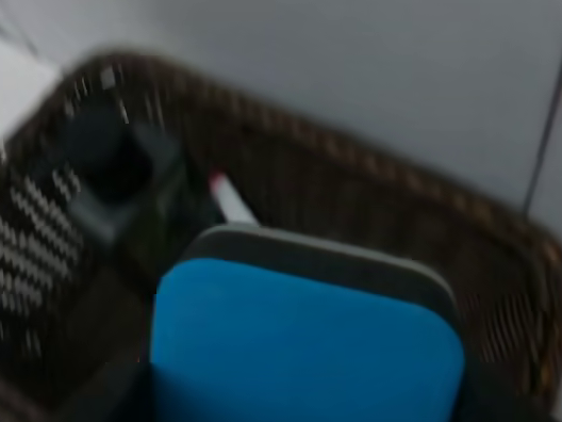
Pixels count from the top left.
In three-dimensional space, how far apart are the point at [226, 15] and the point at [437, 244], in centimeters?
approx. 16.3 cm
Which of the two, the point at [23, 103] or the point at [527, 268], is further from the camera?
the point at [23, 103]
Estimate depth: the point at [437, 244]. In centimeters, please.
approx. 34.0 cm
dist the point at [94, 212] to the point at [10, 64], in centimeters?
approx. 28.4 cm
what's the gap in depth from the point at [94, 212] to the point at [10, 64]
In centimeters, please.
approx. 22.1 cm
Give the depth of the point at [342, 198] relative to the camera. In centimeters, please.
approx. 35.7 cm
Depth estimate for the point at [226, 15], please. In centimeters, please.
approx. 34.1 cm
